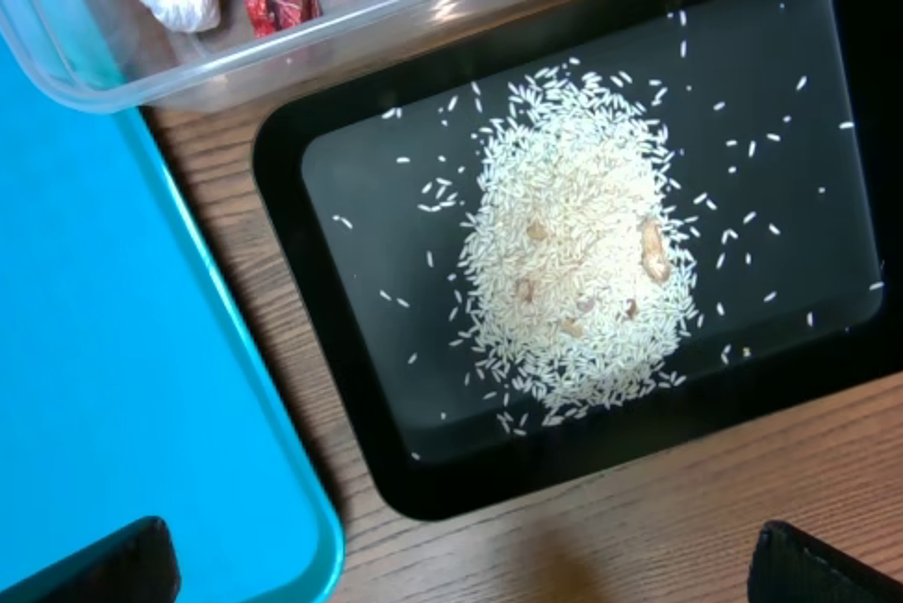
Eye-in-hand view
<question>How far away is the black tray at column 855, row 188 from the hand's fingertips (cm)?</question>
<answer>28.2 centimeters</answer>
